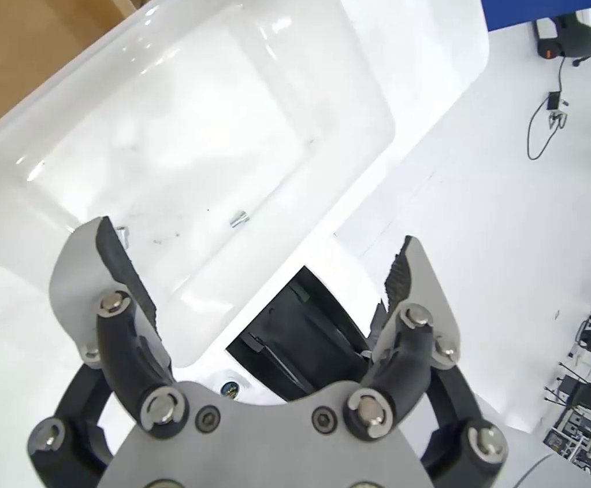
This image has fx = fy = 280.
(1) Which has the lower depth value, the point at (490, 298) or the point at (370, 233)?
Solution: The point at (370, 233).
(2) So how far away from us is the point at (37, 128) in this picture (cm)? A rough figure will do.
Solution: Roughly 19 cm.
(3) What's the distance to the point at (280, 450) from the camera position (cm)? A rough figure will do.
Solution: Roughly 6 cm.
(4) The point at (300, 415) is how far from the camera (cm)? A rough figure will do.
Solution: Roughly 6 cm.
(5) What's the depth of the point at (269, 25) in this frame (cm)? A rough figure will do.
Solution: Roughly 27 cm.
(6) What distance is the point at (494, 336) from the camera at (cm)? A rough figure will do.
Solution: Roughly 244 cm.
